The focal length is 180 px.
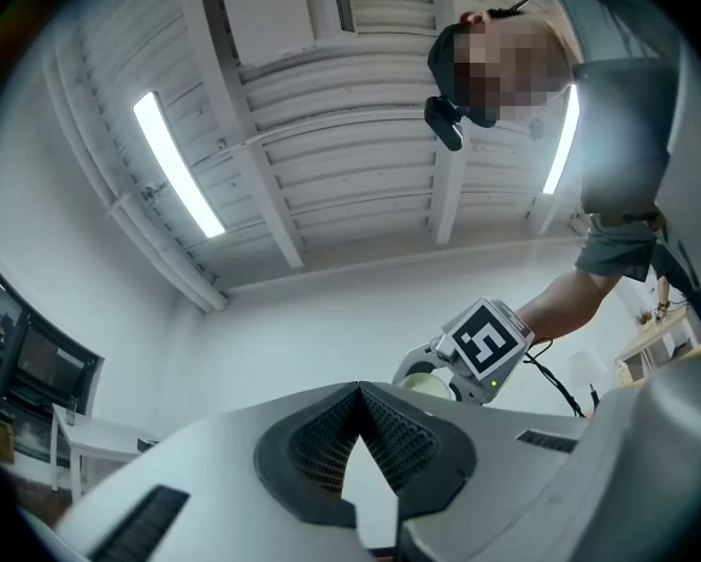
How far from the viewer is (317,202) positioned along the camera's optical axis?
184.9cm

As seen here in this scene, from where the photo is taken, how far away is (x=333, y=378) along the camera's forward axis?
4.659ft

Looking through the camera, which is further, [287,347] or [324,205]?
[324,205]

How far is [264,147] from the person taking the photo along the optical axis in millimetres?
1370

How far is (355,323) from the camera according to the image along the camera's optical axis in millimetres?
1706

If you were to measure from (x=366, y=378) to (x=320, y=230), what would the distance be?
1.658 meters

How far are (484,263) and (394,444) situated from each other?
2403 mm

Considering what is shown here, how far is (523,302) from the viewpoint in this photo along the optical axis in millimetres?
1451

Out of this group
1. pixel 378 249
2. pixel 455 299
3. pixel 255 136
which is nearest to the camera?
pixel 255 136

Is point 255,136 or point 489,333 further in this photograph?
point 255,136

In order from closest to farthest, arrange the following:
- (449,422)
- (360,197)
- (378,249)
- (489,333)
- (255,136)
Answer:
(449,422)
(489,333)
(255,136)
(360,197)
(378,249)

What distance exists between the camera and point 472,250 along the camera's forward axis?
6.288 feet

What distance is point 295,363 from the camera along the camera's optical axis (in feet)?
5.108

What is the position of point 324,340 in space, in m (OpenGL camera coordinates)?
(-0.247, -0.559, -1.653)

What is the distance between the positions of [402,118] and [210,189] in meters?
2.016

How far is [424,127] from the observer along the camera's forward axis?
128.7 centimetres

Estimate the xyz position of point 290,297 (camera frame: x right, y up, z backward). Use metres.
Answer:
(-0.692, -0.186, -2.064)

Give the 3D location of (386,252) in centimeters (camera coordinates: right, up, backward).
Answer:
(40.7, 32.9, -205.3)

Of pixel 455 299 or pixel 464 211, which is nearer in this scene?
pixel 455 299

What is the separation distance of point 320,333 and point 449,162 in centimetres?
194.9

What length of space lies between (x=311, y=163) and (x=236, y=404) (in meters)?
2.362

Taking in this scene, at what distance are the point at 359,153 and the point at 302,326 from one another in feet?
5.738

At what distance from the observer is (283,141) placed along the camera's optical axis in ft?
4.462
